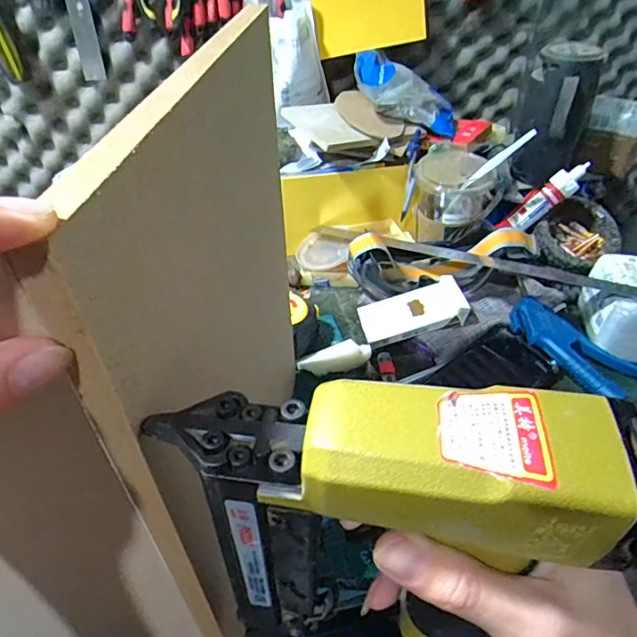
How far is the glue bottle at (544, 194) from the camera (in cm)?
61.8
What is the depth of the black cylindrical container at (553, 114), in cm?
58.4
